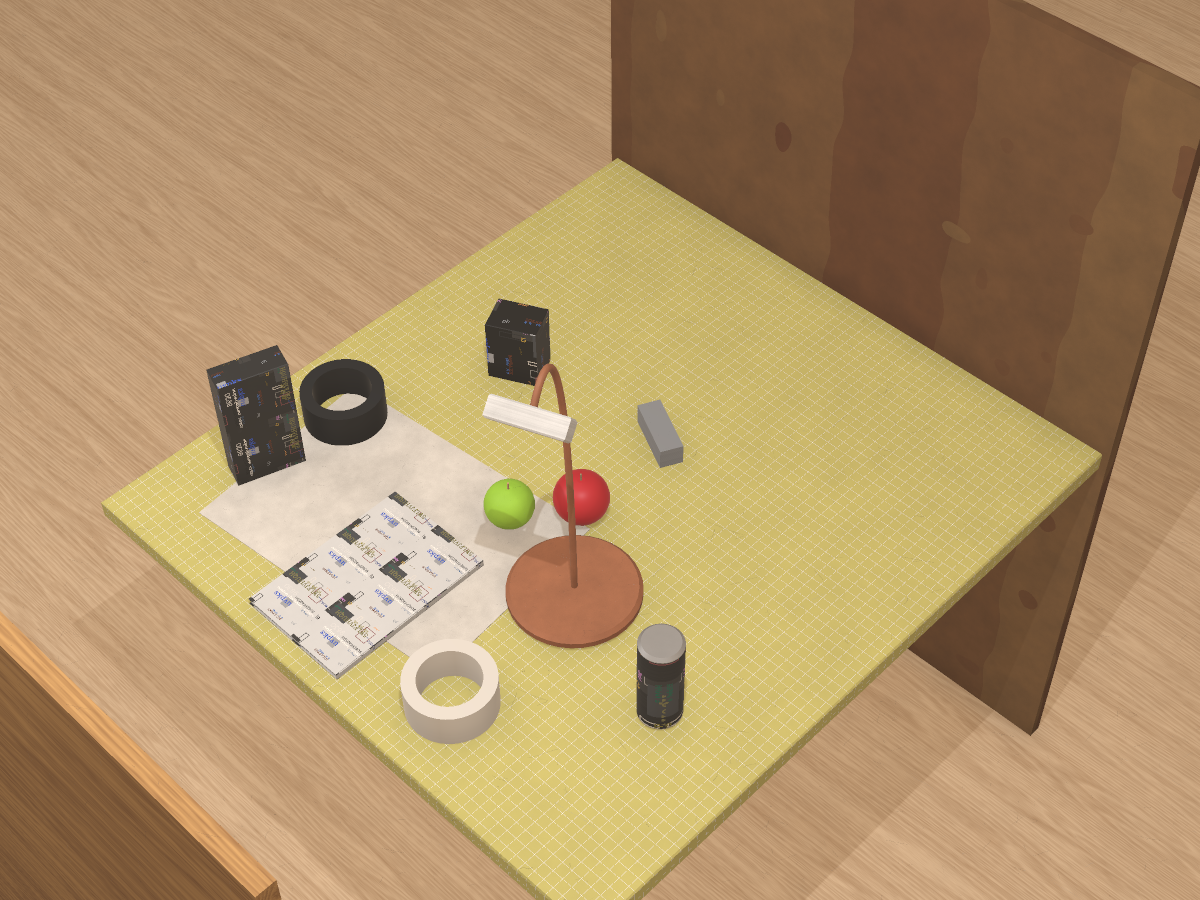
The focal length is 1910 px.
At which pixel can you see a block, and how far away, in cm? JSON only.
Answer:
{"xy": [660, 433], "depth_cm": 240.4}

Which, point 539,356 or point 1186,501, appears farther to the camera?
point 1186,501

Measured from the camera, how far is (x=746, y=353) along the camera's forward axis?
2.54 m

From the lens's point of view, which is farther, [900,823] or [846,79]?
[900,823]

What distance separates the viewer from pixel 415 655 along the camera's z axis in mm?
2153

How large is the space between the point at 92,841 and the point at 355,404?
2.849 ft

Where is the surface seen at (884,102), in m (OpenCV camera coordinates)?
(0.350, -0.427, 2.346)

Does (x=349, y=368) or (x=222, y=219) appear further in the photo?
(x=222, y=219)

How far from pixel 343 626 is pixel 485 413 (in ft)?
1.45

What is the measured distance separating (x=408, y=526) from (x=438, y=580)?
0.09 metres

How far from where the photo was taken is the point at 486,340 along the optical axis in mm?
2467

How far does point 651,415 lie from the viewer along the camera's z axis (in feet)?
7.96

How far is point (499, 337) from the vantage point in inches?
96.66

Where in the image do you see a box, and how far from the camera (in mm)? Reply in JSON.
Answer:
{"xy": [517, 341], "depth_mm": 2450}

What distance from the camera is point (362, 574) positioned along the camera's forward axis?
7.484ft

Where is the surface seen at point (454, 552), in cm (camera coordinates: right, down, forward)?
(-17.6, 12.4, 230.3)

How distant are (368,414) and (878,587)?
673 mm

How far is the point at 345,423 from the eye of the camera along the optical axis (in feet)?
7.89

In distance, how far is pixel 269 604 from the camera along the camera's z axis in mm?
2252
